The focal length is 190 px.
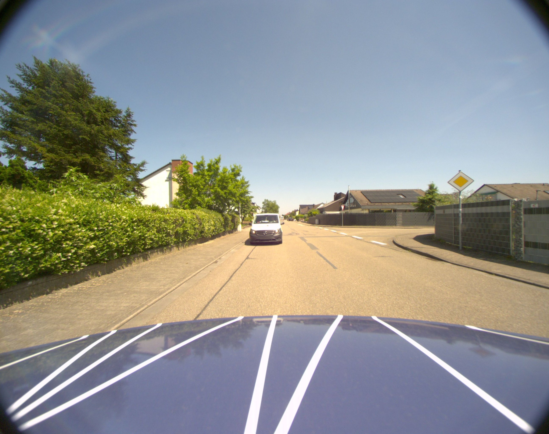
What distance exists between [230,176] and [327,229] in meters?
14.0

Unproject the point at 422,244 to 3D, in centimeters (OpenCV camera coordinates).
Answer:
(799, 137, 1047)

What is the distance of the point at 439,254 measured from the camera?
7.81 meters

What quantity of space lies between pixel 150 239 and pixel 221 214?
32.9 ft

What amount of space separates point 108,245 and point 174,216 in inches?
166

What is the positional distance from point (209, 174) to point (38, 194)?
11206mm

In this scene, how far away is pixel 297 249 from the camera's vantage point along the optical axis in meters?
10.1

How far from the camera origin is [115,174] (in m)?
14.8

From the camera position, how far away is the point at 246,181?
34.8 m

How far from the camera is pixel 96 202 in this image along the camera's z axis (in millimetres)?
5698

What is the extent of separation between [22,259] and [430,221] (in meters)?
33.0

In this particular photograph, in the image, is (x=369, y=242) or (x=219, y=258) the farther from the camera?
(x=369, y=242)

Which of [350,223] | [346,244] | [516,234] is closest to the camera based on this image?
[516,234]

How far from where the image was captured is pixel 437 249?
883 cm

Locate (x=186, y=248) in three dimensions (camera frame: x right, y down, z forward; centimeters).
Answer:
(-445, 148, 962)

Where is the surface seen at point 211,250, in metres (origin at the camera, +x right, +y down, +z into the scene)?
(-3.33, 1.63, 10.03)

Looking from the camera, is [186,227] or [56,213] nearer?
[56,213]

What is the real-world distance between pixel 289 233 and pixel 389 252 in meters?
11.2

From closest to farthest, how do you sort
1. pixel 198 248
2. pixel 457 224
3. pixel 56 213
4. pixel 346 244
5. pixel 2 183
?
pixel 56 213, pixel 2 183, pixel 457 224, pixel 198 248, pixel 346 244

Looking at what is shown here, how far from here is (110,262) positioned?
517 centimetres

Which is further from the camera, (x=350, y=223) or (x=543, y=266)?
(x=350, y=223)

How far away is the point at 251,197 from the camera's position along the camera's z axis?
1322 inches

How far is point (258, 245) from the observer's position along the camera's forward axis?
1168cm
